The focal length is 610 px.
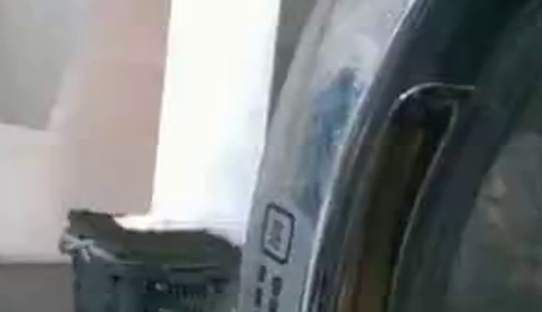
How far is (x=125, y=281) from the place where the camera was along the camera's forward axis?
139.3 centimetres

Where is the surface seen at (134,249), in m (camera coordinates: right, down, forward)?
(-0.321, 0.222, 1.415)

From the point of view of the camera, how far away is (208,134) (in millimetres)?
1623

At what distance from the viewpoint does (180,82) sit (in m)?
1.732

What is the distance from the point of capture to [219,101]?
1.598 m

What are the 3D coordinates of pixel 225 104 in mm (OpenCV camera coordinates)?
(-116, -126, 1577)

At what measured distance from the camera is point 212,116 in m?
1.614

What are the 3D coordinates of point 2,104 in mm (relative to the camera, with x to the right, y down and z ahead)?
(-548, -101, 1260)

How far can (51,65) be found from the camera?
132.2cm

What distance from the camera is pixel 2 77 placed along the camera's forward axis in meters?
1.247

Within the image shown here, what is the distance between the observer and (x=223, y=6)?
1606 mm

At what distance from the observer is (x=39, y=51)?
1295 mm
